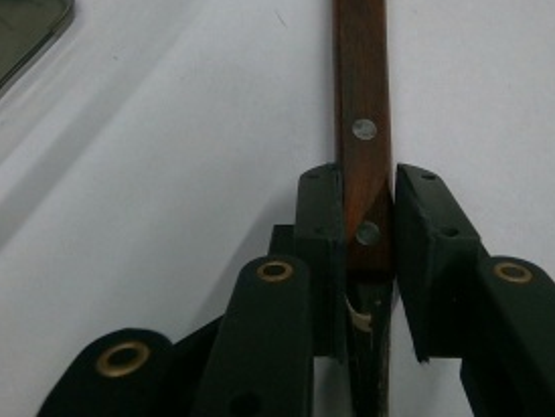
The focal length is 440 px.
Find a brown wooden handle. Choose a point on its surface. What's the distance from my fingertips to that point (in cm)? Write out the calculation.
Where the fingertips would meet: pixel (365, 202), depth ≈ 11.4 cm
Brown wooden handle: pixel (361, 116), depth ≈ 9.8 cm
Ahead = object depth - fingertip depth = 9.8 - 11.4 = -1.6 cm
Right of the fingertips ≈ -0.2 cm
Down from the fingertips ≈ -2.0 cm
Straight-line distance = sqrt(ahead^2 + right^2 + down^2) = sqrt((-1.6)^2 + (-0.2)^2 + (-2.0)^2) = 2.6 cm
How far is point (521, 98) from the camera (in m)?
0.128
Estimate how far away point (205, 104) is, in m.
0.125
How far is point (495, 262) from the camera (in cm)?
7.0
